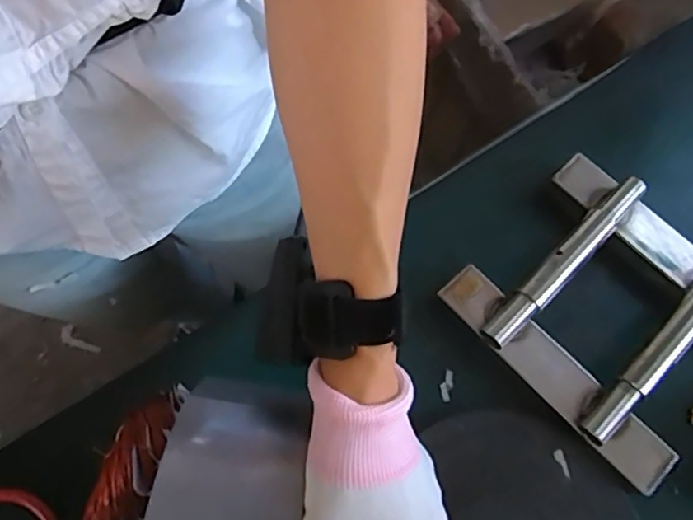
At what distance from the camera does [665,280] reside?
0.47 meters

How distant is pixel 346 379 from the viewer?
27.8 centimetres

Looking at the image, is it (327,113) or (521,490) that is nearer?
(327,113)

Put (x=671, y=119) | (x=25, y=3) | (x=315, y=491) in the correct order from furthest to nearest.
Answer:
(x=671, y=119)
(x=315, y=491)
(x=25, y=3)

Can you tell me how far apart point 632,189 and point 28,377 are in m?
1.09

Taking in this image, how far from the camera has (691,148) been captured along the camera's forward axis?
1.777 ft

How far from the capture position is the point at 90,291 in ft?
1.75

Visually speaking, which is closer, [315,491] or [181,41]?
[315,491]

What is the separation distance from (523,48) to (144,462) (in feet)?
3.88

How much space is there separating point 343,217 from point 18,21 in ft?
0.53

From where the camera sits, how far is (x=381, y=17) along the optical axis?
236 mm

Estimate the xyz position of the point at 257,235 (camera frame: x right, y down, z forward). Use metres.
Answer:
(-0.078, -0.022, 0.520)

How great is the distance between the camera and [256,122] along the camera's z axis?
0.40 meters

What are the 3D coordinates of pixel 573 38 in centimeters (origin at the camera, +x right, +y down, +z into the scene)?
(45.7, -44.8, 119.3)

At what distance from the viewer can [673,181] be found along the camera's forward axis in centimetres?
54.0

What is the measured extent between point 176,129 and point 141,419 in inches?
6.41

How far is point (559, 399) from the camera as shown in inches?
16.97

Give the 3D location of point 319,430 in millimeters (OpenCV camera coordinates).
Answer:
(-13, 82, 291)

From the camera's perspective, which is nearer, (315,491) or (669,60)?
(315,491)

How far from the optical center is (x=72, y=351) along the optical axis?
1.16 meters

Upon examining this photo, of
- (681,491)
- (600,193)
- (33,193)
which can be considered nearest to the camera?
(33,193)

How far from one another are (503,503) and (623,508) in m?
0.09

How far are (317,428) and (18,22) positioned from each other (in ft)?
0.74
